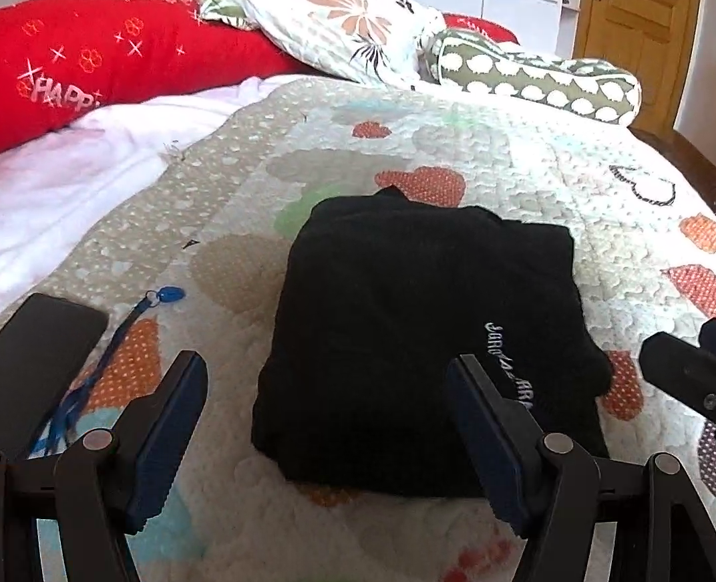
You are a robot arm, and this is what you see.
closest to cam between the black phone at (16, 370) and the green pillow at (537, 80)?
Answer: black phone
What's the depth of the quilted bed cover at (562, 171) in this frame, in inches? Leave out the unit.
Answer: 17.5
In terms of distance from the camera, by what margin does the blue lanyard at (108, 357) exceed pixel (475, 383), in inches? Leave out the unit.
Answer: 4.6
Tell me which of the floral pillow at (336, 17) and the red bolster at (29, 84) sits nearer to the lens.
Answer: red bolster
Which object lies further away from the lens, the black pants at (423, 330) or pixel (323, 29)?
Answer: pixel (323, 29)
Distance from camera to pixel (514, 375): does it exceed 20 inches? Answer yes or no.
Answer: no
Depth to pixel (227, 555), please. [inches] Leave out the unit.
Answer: 5.8
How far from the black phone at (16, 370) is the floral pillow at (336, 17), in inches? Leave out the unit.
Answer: 27.3
